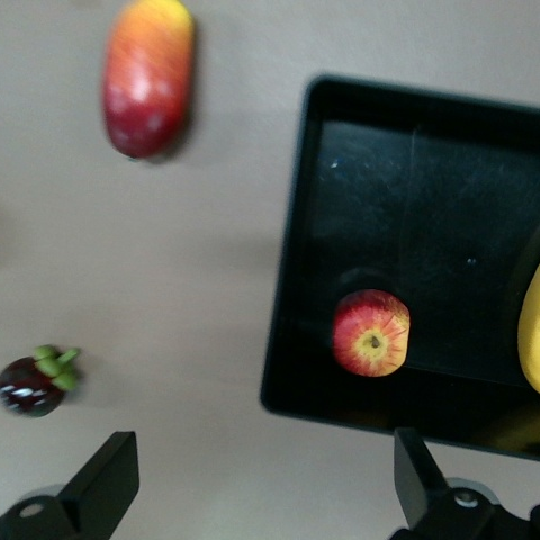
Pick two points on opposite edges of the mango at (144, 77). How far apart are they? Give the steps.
True span ≈ 6.3 cm
Edges: (104, 74), (191, 82)
Span in the image = sqrt((191 - 104)^2 + (82 - 74)^2) = 87 px
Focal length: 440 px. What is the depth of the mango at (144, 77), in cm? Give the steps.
Depth = focal length * true span / span in the image = 440 * 6.3 / 87 = 31.9 cm
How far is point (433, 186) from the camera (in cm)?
37.2
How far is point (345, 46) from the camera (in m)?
0.348
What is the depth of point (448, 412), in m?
0.361
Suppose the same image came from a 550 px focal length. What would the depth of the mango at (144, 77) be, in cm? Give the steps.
Depth = focal length * true span / span in the image = 550 * 6.3 / 87 = 39.8 cm
